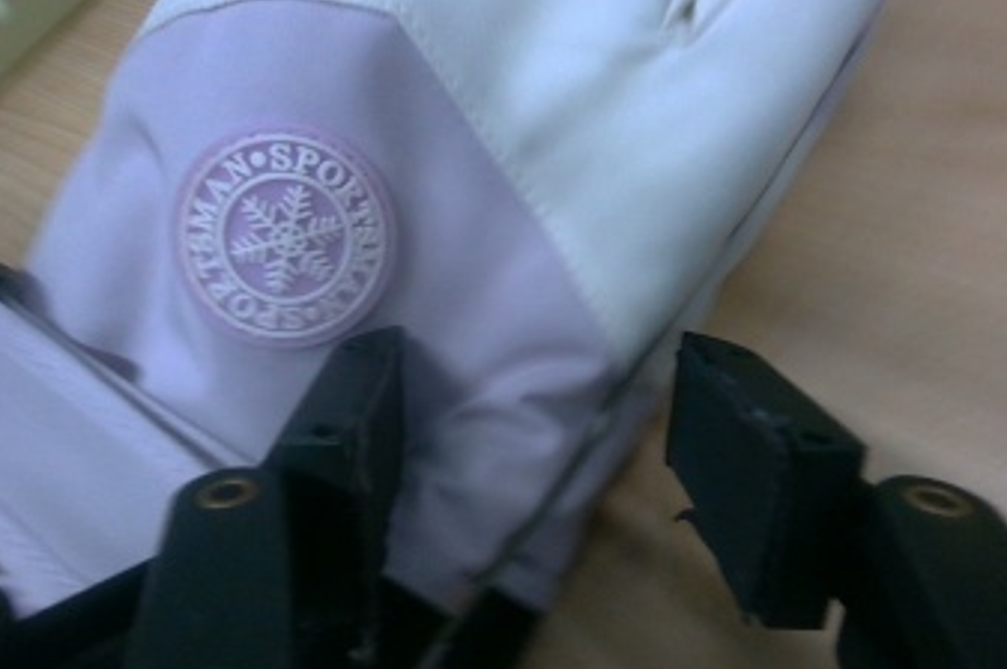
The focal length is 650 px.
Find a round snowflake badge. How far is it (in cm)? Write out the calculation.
Location: (282, 228)
Endpoints: (283, 132), (283, 344)
Apparent size = 344 - 132 = 212 px
Physical size ≈ 2.9 cm
Depth = focal length · physical size / apparent size = 650 · 2.9 / 212 = 8.9 cm
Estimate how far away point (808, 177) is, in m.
0.142
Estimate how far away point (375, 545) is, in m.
0.077
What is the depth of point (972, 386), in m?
0.115
